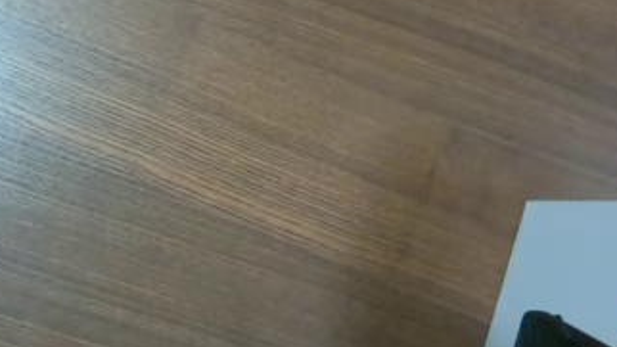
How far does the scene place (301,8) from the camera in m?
0.371

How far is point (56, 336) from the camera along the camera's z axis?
32.8 cm

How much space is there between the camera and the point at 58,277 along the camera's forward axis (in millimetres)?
330

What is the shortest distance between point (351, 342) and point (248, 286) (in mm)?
67

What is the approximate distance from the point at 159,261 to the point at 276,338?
79 millimetres

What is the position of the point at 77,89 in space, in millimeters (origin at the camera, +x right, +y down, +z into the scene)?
(-131, -47, 336)

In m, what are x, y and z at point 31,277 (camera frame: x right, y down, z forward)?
(-0.151, 0.057, 0.326)

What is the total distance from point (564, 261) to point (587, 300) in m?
0.028

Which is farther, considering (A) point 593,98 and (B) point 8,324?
(A) point 593,98

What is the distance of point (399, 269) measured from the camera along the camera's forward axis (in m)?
0.378

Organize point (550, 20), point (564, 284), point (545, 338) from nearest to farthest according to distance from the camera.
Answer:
point (545, 338), point (564, 284), point (550, 20)

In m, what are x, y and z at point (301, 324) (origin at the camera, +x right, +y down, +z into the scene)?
(-0.005, 0.085, 0.362)

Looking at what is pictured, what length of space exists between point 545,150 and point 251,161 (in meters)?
0.182

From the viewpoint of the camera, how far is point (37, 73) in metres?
0.331

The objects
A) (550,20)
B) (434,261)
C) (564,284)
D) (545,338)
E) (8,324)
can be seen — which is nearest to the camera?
(545,338)

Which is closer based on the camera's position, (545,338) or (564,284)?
(545,338)

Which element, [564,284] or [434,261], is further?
[434,261]

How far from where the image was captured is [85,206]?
33.5 centimetres

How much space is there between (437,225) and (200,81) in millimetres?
164

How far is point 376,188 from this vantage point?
37.7 cm

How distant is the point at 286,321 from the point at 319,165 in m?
0.090

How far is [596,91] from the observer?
1.364 ft

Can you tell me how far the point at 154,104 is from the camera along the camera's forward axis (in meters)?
0.347
